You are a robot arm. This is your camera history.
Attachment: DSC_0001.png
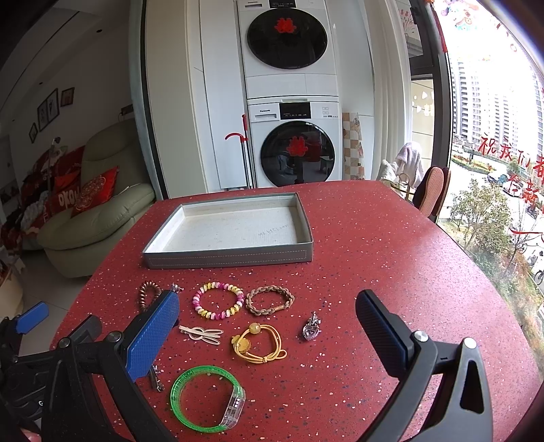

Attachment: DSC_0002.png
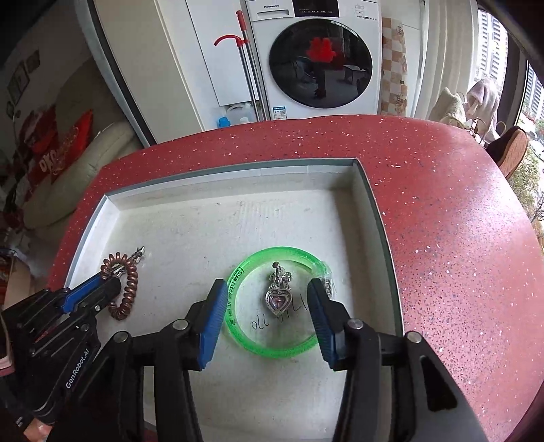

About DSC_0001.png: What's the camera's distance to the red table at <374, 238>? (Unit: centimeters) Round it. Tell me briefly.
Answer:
Around 36 centimeters.
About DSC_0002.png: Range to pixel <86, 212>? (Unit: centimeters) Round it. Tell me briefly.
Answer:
Around 27 centimeters.
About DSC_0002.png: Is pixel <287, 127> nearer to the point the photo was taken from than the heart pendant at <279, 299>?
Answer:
No.
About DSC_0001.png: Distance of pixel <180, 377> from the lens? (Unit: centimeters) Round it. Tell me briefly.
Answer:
17 centimeters, roughly.
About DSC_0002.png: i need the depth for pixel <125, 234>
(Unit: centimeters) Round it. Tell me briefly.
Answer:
Its depth is about 21 centimeters.
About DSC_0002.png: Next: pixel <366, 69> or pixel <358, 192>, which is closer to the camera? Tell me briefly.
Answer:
I'd say pixel <358, 192>.
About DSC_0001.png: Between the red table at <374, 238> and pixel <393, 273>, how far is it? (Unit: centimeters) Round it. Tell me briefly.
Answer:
roughly 10 centimeters
